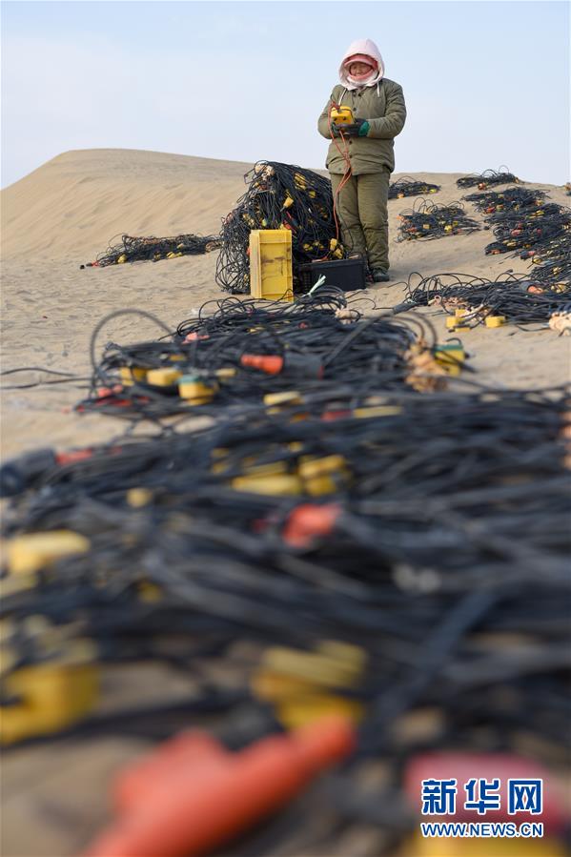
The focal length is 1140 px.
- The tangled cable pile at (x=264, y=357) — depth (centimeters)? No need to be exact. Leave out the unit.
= 478
